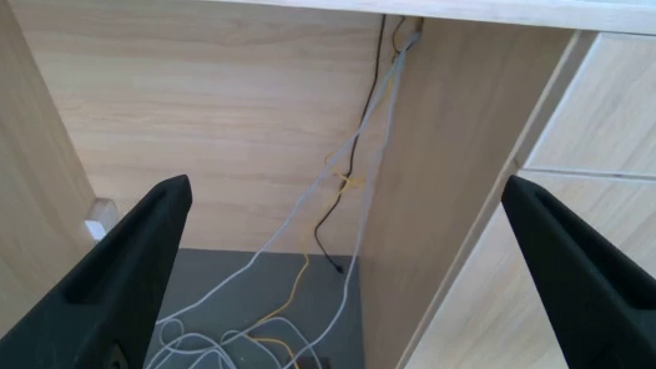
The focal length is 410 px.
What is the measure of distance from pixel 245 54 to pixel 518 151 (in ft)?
2.062

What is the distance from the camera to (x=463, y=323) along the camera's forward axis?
598mm

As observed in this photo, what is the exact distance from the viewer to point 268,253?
1284 mm

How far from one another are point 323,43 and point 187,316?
2.620ft

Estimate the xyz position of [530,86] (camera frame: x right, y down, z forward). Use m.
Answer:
(0.179, -0.086, 0.381)

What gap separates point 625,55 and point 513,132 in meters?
0.112

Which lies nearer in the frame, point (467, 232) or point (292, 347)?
point (467, 232)

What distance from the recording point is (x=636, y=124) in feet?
1.150

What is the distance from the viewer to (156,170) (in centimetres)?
108.0

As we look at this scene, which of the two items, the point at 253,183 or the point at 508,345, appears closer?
the point at 508,345

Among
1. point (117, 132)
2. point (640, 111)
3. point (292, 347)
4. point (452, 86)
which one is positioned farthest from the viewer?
point (292, 347)

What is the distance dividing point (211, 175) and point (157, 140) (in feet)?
0.511

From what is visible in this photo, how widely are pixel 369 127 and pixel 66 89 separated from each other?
0.675 metres

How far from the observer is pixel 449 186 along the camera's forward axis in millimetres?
566

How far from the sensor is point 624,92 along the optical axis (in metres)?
0.330

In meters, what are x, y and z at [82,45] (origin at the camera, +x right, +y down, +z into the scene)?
(-0.495, -0.280, 0.855)

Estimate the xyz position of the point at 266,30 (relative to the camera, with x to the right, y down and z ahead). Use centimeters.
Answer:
(-12.1, -29.9, 83.5)

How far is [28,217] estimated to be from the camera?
2.824 ft

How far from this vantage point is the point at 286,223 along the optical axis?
1214 mm

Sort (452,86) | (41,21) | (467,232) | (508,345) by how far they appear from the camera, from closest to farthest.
(467,232)
(452,86)
(508,345)
(41,21)

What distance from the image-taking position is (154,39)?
0.847 meters

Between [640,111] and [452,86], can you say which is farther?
[452,86]

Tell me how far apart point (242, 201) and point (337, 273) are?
359 mm
